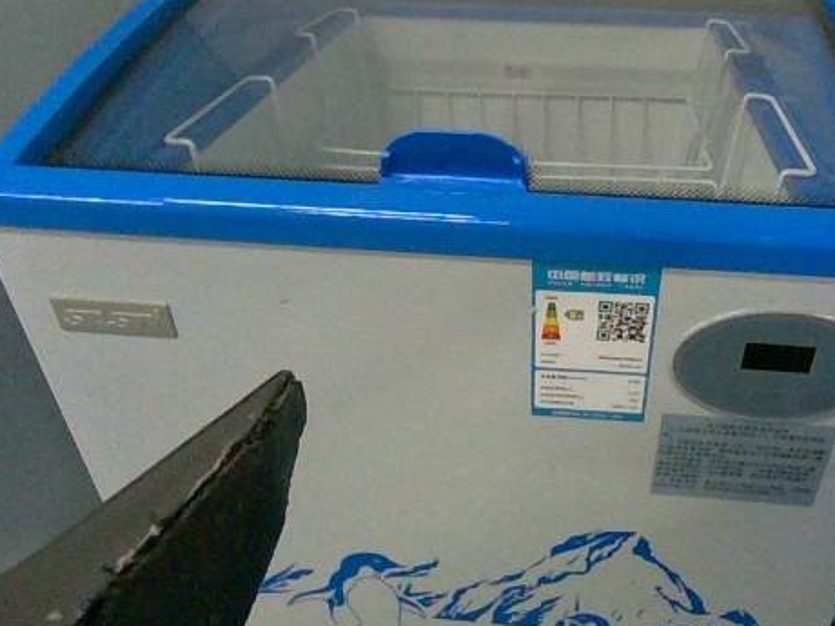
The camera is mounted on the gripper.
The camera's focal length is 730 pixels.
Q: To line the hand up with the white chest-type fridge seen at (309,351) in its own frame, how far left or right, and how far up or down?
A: left by 0.129 m; down by 0.181 m
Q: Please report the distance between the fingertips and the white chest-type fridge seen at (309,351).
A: 0.331 m
